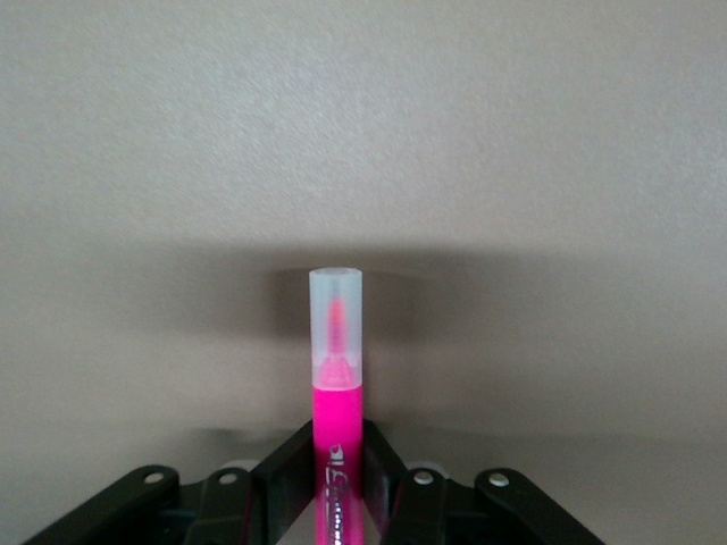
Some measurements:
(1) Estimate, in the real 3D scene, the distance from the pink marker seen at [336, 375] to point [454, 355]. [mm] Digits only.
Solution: 42
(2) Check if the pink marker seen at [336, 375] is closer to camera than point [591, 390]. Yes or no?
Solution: yes
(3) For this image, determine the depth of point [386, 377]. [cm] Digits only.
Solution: 14.7
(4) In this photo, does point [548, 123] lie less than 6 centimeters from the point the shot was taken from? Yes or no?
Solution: no
